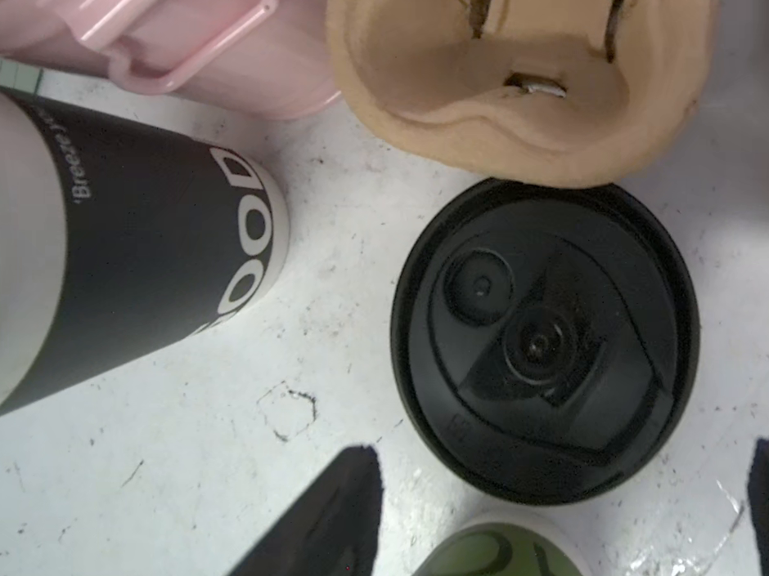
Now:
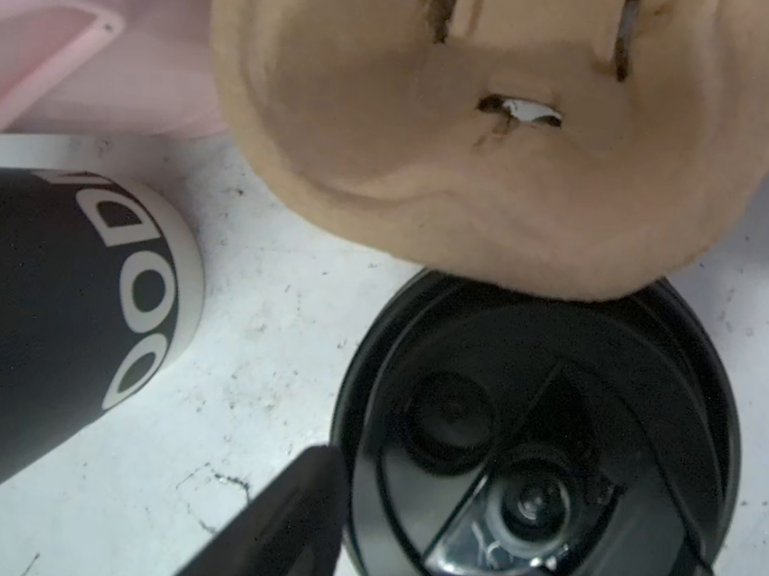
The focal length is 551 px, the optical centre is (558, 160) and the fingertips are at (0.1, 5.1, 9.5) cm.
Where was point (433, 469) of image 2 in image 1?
[468, 322]
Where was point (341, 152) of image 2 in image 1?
[408, 98]
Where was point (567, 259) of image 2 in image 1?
[562, 158]
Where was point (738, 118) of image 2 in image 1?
[675, 57]
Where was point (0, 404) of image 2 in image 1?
[165, 274]
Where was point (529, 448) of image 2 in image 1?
[536, 302]
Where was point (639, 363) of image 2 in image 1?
[614, 241]
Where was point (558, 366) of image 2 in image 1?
[557, 245]
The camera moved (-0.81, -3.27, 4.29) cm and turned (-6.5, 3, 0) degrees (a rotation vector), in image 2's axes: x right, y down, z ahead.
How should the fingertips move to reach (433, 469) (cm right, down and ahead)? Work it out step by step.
Match in image 1: (468, 322)
Lens distortion: small
With the camera's turn undone = (468, 322) rotated by (6.5, -3, 0) degrees = (441, 257)
Disparity in y = 257 - 469 = -212 px
Pixels from centre = 257 - 160 = 97 px
Depth = (focal length * move down - pixels from centre * move ahead) / disparity = (551 * (-3.27) - 97 * 4.29) / (-212) = (-1801.77 - 416.13) / (-212) = -2217.9 / (-212) = 10.5 cm
Right of the camera ≈ -2.4 cm
Down from the camera ≈ 5.5 cm
From the fingertips = (right, down, depth) - fingertips = (-2.4, 5.5, 10.5) - (0.1, 5.1, 9.5) = (-2.5, 0.4, 1.0) cm
Between the fingers? maybe
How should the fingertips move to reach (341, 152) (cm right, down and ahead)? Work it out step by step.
Match in image 1: (408, 98)
Lens distortion: small
With the camera's turn undone = (408, 98) rotated by (6.5, -3, 0) degrees = (373, 32)
Disparity in y = 32 - 152 = -120 px
Pixels from centre = 32 - 160 = -128 px
Depth = (focal length * move down - pixels from centre * move ahead) / disparity = (551 * (-3.27) - (-128) * 4.29) / (-120) = (-1801.77 - (-549.12)) / (-120) = -1252.65 / (-120) = 10.4 cm
Right of the camera = (x - centre x) * depth / focal length = (341 - 558) * 10.4 / 551 = -4.1 cm
Down from the camera = (y - centre y) * depth / focal length = (152 - 160) * 10.4 / 551 = -0.2 cm
From the fingertips = (right, down, depth) - fingertips = (-4.1, -0.2, 10.4) - (0.1, 5.1, 9.5) = (-4.2, -5.3, 0.9) cm
Between the fingers? no
